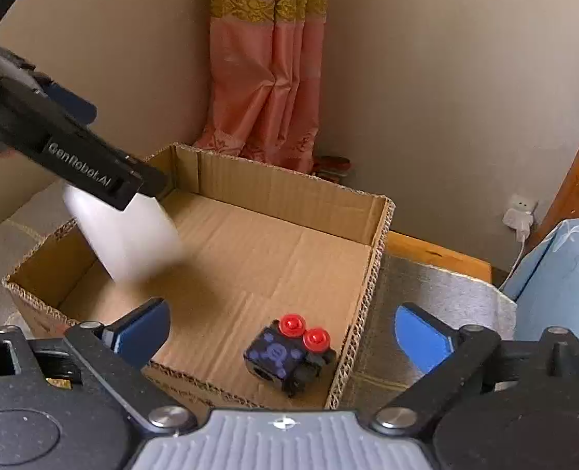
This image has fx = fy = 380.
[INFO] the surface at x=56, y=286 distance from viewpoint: 288 millimeters.
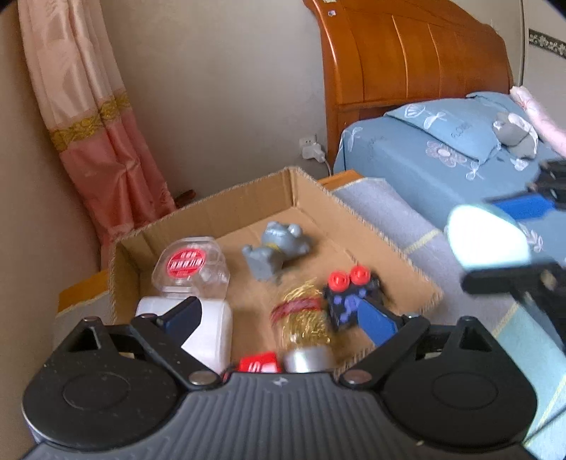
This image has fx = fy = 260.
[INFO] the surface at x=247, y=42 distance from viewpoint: 744 millimeters.
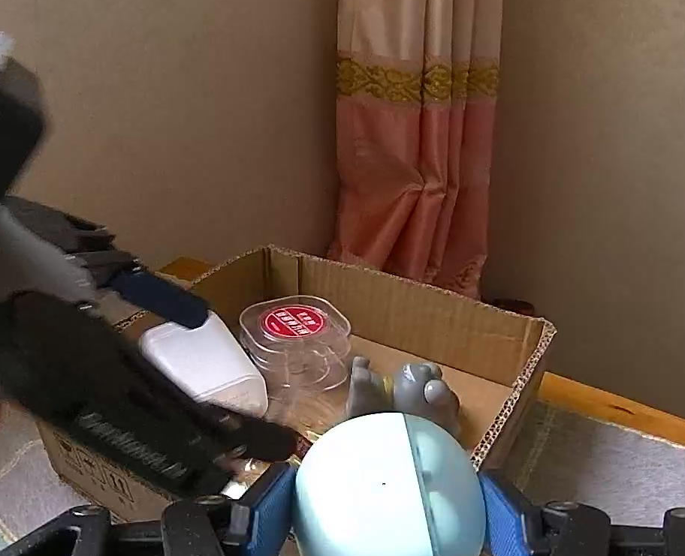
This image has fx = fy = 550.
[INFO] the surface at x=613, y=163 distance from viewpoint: 913 millimeters.
